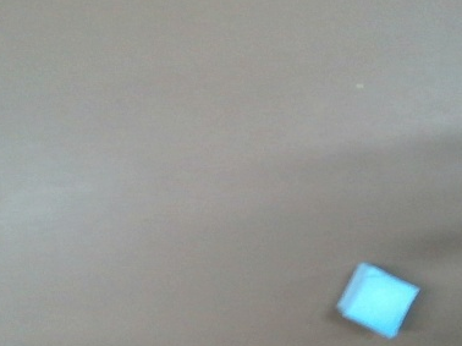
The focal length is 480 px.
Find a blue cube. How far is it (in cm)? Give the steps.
Pixel: (378, 301)
Edges: (346, 285), (406, 314)
Size in the image = √((406 − 346)² + (314 − 285)²) = 67 px
True size ≈ 7.6 cm
Depth = focal length × true size ÷ size in the image = 480 × 7.6 ÷ 67 = 54.4 cm
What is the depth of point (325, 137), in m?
0.58
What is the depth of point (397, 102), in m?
0.57
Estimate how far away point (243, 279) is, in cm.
59.3
